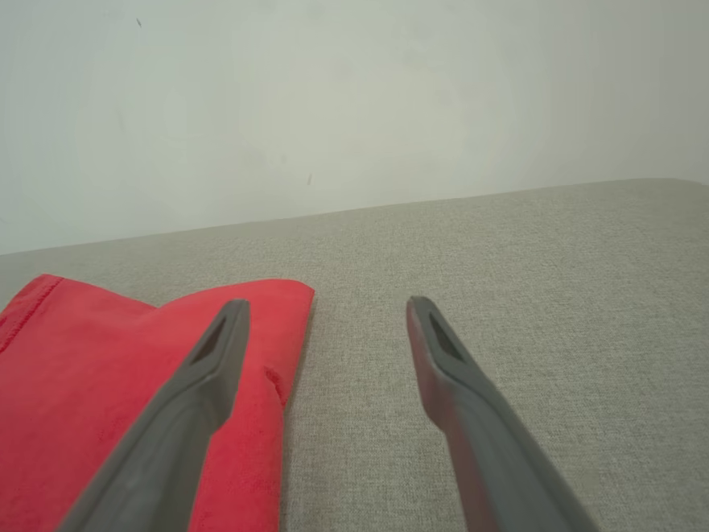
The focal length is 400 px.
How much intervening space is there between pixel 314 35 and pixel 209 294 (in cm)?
41.0

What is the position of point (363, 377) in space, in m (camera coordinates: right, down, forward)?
(0.005, 0.063, 0.219)

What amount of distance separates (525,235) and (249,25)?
1.447 feet

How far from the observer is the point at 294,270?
332mm

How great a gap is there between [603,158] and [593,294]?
1.326 feet

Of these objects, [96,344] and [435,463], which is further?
[96,344]

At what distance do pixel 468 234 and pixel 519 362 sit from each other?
6.26 inches

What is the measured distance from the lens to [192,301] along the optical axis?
0.859ft

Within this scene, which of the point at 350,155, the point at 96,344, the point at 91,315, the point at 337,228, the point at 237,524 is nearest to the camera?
the point at 237,524

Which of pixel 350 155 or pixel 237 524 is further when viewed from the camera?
pixel 350 155

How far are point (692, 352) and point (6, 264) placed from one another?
0.68 metres

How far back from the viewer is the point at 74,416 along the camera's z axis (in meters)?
0.18

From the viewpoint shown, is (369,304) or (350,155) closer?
(369,304)

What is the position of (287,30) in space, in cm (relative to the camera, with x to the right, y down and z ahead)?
(-8.6, -30.2, 52.5)

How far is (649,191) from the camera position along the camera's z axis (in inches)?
16.02

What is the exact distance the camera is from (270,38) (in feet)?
1.74

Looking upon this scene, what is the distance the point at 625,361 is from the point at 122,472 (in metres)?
0.23

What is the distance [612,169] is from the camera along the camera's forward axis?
57.4cm

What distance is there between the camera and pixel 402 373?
8.57 inches

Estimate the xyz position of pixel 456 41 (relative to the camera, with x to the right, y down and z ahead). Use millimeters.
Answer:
(128, -282, 519)

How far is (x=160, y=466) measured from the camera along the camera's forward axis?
0.06 m

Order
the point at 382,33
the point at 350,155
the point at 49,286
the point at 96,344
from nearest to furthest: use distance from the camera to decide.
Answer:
the point at 96,344 < the point at 49,286 < the point at 382,33 < the point at 350,155

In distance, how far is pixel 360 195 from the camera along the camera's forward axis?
2.020 feet
